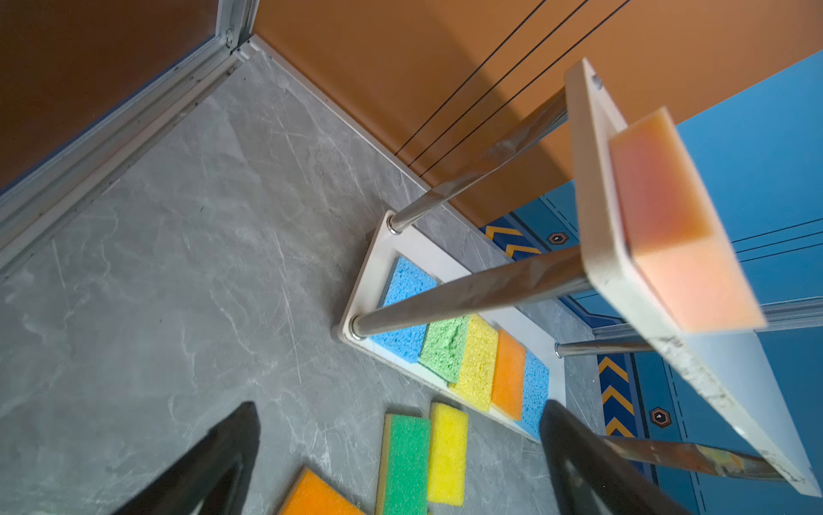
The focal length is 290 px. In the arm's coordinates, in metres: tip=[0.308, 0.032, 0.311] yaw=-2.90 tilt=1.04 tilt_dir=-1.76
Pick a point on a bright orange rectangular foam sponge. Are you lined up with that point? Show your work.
Bright orange rectangular foam sponge: pixel (681, 251)
Going straight down, the gripper lands at: (235, 403)
Error right in the picture ≈ 0.103 m
Error up in the picture ≈ 0.059 m
Picture right, in the arm's axes = (cos(yaw), sin(yaw)) = (cos(-2.90), sin(-2.90)) = (-0.971, -0.239)
Picture up, in the arm's axes = (-sin(yaw), cos(yaw)) = (0.239, -0.971)
Move = error right * picture right + error up * picture up = 0.103 * (-0.971, -0.239) + 0.059 * (0.239, -0.971) = (-0.086, -0.082) m
New position = tip + move = (0.308, 0.032) + (-0.086, -0.082) = (0.222, -0.050) m
Distance to move = sqrt((-0.086)^2 + (-0.082)^2) = 0.119 m
Lined up (within 0.02 m)? 0.119 >= 0.02, so no
